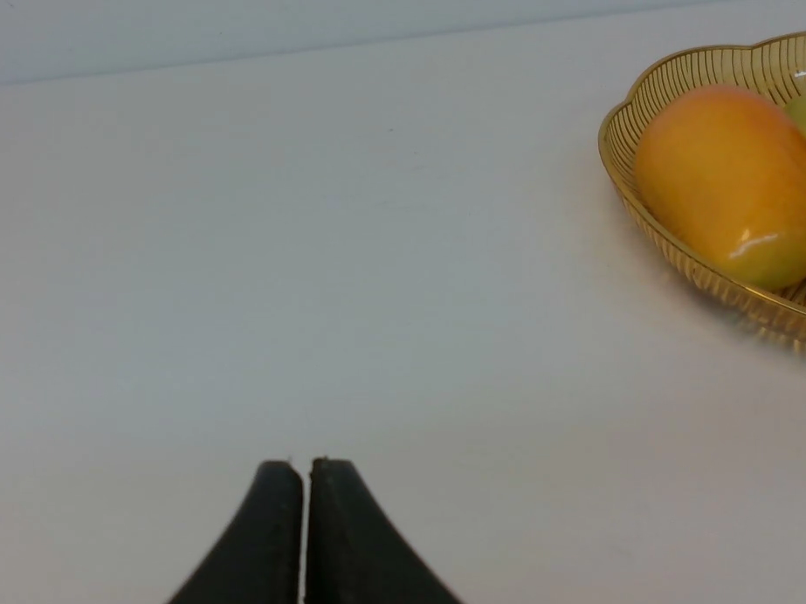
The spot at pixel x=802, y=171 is 5 cm above the table.
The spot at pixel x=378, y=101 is 0 cm above the table.
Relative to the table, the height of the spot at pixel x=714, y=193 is 4 cm.
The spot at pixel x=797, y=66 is 3 cm above the table.
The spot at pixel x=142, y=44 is 2 cm above the table.
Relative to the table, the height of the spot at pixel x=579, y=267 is 0 cm.
